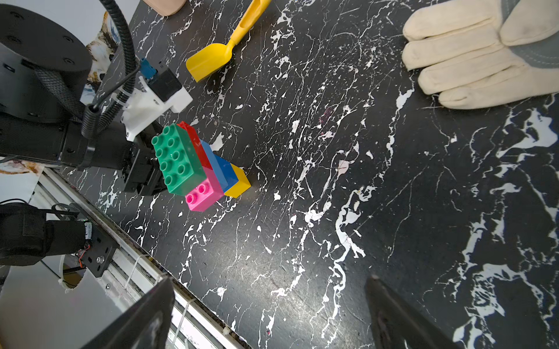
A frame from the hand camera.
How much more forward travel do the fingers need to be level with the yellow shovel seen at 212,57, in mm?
362
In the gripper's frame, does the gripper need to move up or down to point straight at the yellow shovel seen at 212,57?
up
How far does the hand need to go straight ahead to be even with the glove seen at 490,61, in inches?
7.3
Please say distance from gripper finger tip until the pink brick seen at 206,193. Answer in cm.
11.9
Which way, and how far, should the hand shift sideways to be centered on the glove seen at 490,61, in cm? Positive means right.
+23.8
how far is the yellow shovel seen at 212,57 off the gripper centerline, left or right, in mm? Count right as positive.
-115
